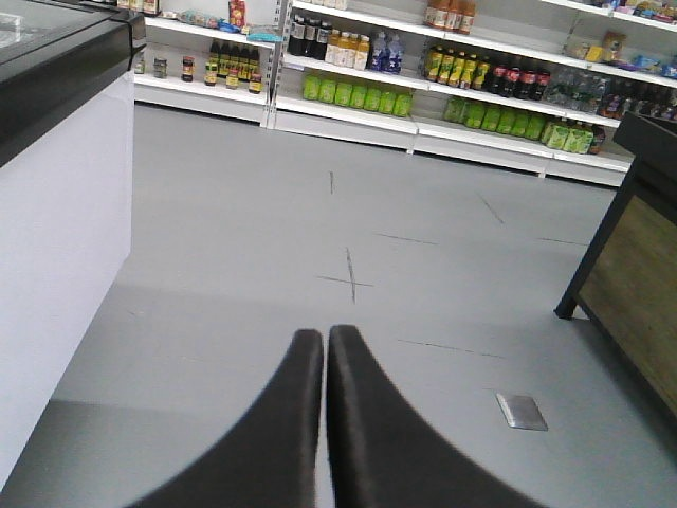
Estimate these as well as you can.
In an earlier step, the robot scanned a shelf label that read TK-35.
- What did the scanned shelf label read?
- TK-35
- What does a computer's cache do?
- It keeps recently or often used data close at hand so it can be reached faster.
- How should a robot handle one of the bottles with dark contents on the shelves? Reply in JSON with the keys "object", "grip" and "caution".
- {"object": "bottle with dark contents", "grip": "close the fingers gently around the body and keep it upright", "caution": "avoid knocking the bottles beside it"}
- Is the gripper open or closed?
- Closed, or very nearly
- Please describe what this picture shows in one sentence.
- A dark two-fingered gripper points out over a grey floor in a shop-like room, with white shelves of bottles and other goods at the back, a white cabinet on the left and a wood-panelled stand on the right.
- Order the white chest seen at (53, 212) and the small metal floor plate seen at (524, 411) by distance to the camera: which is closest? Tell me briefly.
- The white chest, by the look of it.
